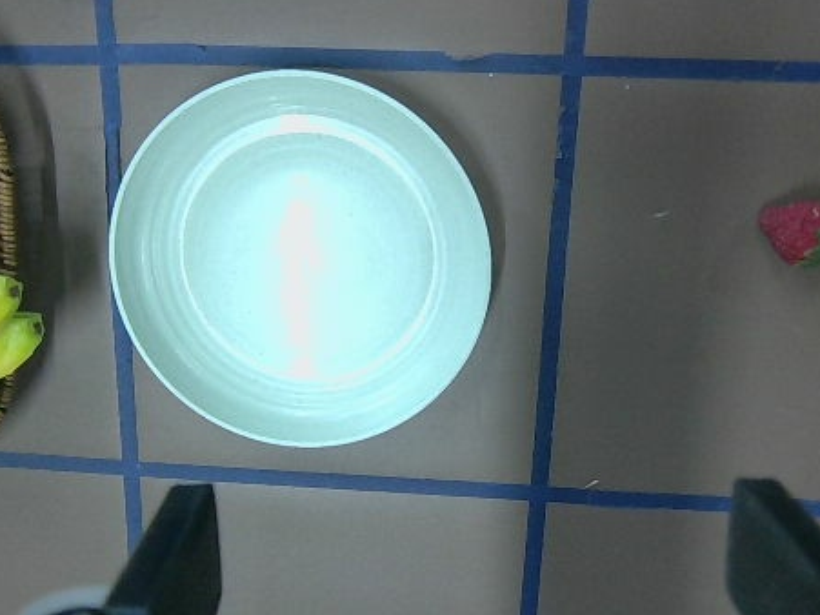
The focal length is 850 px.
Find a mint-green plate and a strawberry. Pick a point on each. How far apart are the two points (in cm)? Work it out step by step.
Mint-green plate: at (300, 239), depth ≈ 45.0 cm
Strawberry: at (802, 230), depth ≈ 41.0 cm
Gap across the image ≈ 24.7 cm
Depth gap = 45.0 − 41.0 = 4.0 cm
Straight-line distance = √(gap across the image² + depth gap²) = √(24.7² + 4.0²) = 25.0 cm
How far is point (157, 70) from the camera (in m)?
0.440
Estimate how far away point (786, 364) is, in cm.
45.5
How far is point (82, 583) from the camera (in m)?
0.524
